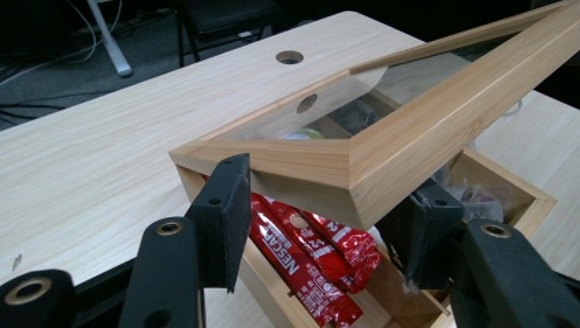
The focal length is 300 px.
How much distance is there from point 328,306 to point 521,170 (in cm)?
32.6

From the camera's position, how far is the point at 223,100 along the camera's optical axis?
444mm

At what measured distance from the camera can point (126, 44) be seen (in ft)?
6.094

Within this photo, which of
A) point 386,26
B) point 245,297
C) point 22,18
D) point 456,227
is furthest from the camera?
point 22,18

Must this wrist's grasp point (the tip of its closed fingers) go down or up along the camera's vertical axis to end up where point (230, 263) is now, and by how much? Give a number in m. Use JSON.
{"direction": "down", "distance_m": 0.018}

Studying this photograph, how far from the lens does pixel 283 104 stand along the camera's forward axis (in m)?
0.307

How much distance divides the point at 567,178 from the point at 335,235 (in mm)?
338

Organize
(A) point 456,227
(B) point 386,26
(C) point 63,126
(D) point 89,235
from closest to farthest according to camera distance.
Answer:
(A) point 456,227 < (D) point 89,235 < (C) point 63,126 < (B) point 386,26

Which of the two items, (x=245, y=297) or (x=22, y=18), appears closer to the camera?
(x=245, y=297)

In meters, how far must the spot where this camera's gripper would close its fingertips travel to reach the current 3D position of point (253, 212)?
0.122

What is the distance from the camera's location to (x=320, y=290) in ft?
0.620

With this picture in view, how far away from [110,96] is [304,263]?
1.345 feet

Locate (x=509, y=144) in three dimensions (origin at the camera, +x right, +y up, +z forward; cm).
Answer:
(29.2, 2.7, 39.3)

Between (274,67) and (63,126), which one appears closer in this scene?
(63,126)

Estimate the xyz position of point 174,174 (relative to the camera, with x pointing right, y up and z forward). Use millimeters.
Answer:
(-135, -12, 347)

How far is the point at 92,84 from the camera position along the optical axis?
155.8cm

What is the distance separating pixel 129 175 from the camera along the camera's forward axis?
0.344m

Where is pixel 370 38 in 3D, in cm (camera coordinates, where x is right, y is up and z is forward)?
(15.8, 24.8, 58.5)

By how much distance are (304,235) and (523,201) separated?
19.3cm

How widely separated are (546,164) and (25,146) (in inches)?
25.83

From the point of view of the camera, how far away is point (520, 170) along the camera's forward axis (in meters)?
0.363

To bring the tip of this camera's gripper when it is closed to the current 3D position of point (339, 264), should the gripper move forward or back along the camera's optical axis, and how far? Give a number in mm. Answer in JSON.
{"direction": "forward", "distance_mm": 87}

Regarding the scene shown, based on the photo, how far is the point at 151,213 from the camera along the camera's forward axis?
311mm

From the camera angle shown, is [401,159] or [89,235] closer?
[401,159]

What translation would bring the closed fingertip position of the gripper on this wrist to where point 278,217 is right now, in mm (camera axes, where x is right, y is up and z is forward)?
(-18, -33, 109)

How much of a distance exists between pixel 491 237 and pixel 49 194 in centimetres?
40.4

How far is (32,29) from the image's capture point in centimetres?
138.1
